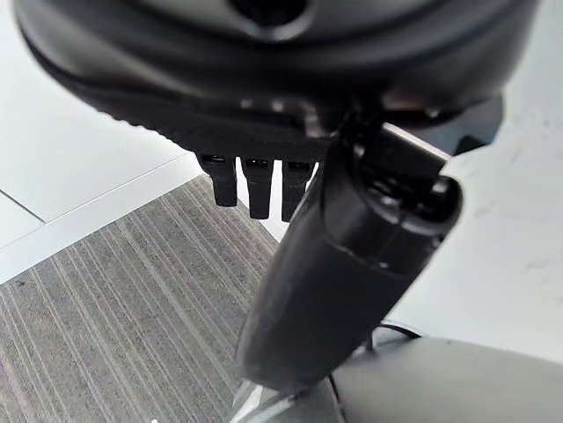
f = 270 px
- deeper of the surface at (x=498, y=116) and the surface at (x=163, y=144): surface at (x=163, y=144)
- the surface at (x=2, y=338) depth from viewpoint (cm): 56
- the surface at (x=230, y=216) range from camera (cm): 74
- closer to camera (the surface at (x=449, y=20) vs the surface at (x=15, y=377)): surface at (x=449, y=20)
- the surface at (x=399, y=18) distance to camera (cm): 4
